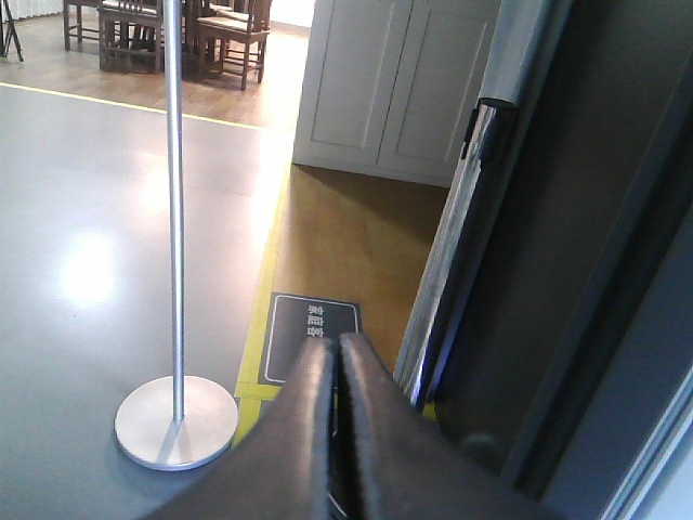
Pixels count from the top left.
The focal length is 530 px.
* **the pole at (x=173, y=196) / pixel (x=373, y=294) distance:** 117.3 cm
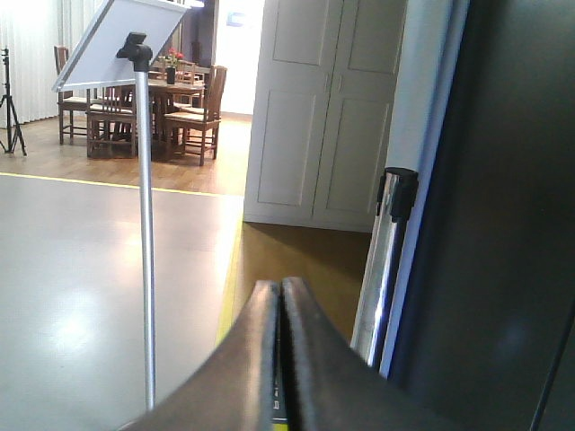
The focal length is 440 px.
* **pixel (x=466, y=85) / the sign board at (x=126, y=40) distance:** 78.4 cm
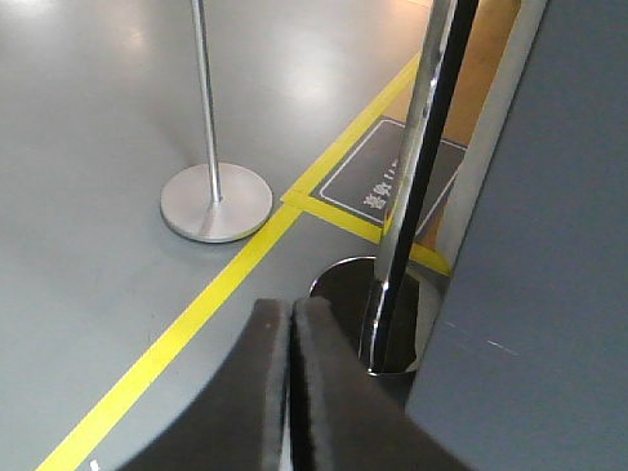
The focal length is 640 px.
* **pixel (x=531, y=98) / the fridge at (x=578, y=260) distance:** 15.6 cm
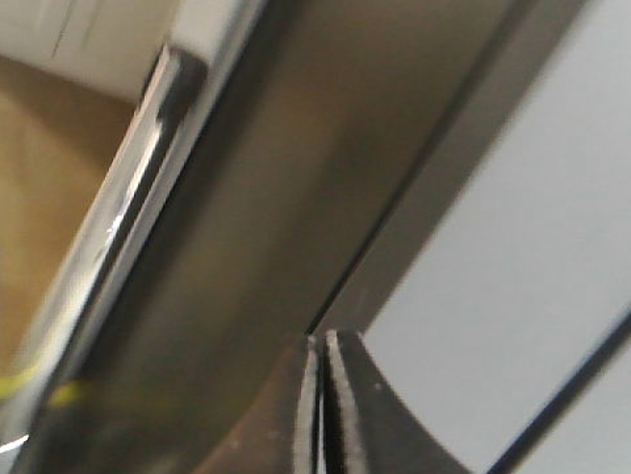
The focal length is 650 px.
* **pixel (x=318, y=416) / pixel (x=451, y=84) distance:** 17.8 cm
